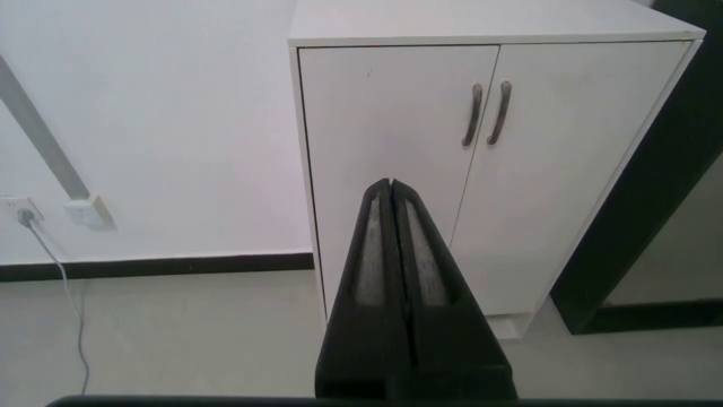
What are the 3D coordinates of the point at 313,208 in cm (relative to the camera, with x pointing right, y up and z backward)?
(-6.9, -0.2, -56.4)

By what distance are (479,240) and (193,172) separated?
63.6 centimetres

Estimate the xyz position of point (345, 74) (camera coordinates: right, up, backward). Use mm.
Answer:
(-16, 156, -433)

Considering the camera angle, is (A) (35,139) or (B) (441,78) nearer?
(B) (441,78)

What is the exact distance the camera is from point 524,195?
0.599 metres

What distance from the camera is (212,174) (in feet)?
2.801

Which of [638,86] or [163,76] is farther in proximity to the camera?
[163,76]

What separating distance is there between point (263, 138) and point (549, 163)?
554 mm

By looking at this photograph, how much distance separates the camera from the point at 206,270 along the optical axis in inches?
41.89

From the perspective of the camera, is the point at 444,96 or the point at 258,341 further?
the point at 258,341

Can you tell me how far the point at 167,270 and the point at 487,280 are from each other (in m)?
0.860

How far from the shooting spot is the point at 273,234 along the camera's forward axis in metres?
1.000

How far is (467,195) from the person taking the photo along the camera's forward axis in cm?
59.0

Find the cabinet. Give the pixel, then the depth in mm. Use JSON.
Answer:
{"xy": [475, 147], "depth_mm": 528}

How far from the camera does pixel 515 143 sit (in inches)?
20.76

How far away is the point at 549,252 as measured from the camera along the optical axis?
706mm

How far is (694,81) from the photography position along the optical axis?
1.957ft

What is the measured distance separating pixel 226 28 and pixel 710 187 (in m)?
0.880
